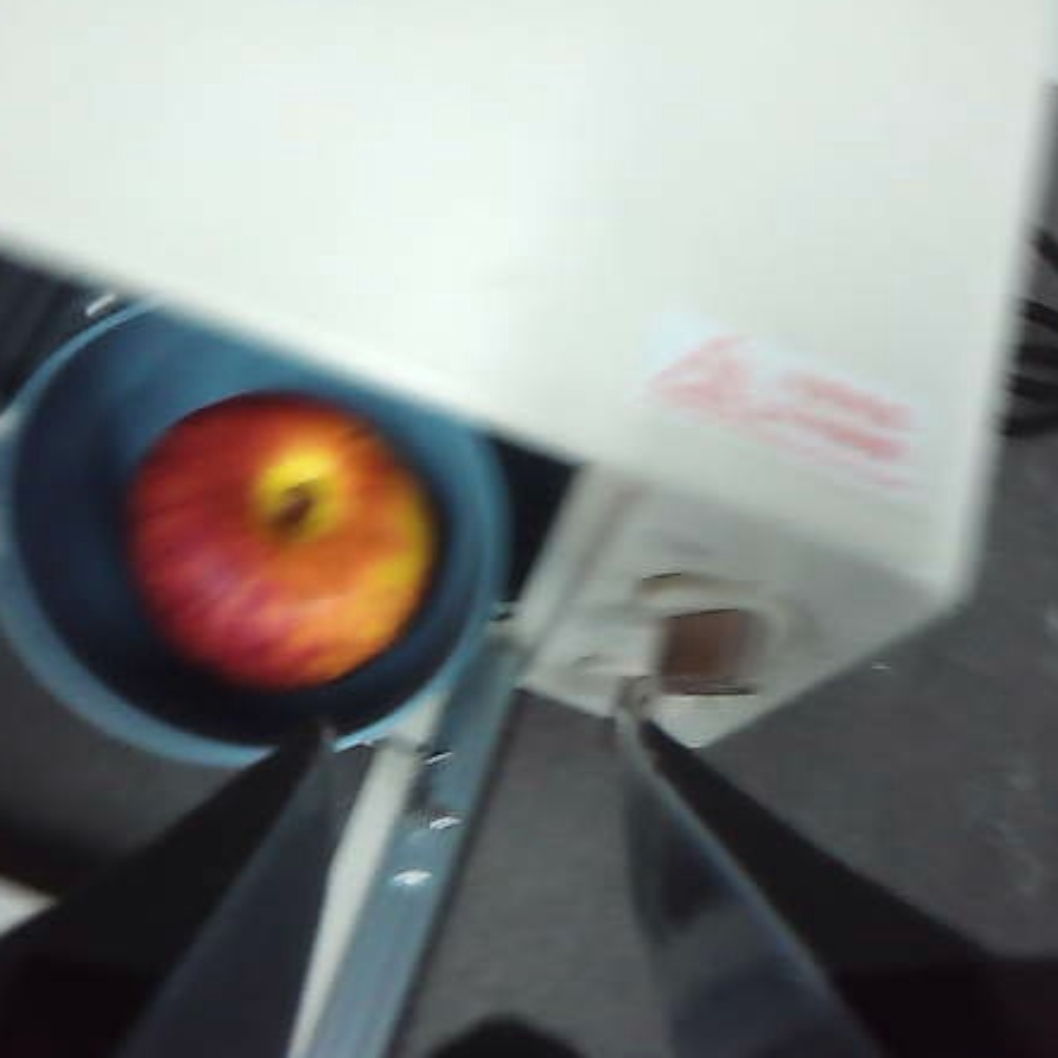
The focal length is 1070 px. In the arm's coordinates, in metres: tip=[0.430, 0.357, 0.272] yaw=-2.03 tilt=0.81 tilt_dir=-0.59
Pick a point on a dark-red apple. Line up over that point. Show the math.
Dark-red apple: pixel (280, 538)
Where the gripper would land: (386, 909)
Error right in the image ≈ -0.034 m
Error up in the image ≈ 0.069 m
Image right, in the arm's axes = (cos(yaw), sin(yaw)) = (cos(-2.03), sin(-2.03)) = (-0.443, -0.896)
Image up, in the arm's axes = (-sin(yaw), cos(yaw)) = (0.896, -0.443)
Move = error right × image right + error up × image up = -0.034 × (-0.443, -0.896) + 0.069 × (0.896, -0.443) = (0.077, 0.000) m
Goal = tip + move = (0.430, 0.357) + (0.077, 0.000) = (0.507, 0.357) m
Length of the move = √(0.077² + 0.000²) = 0.077 m
Lined up before moving (within 0.02 m)? 0.077 ≥ 0.02, so no
